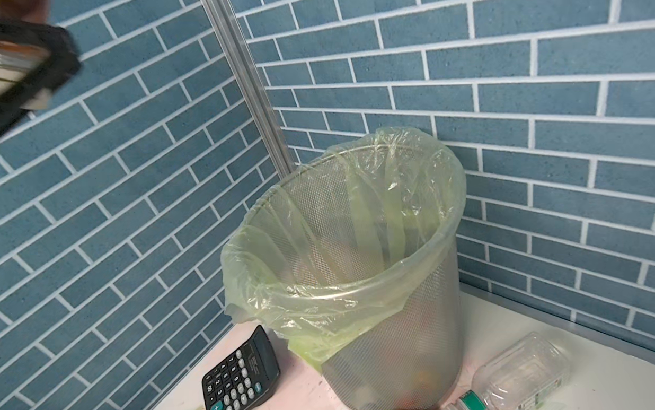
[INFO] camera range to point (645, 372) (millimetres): 439
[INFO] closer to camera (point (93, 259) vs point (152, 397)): point (93, 259)
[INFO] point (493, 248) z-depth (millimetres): 563
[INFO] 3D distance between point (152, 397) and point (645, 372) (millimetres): 809
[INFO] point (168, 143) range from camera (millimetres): 644
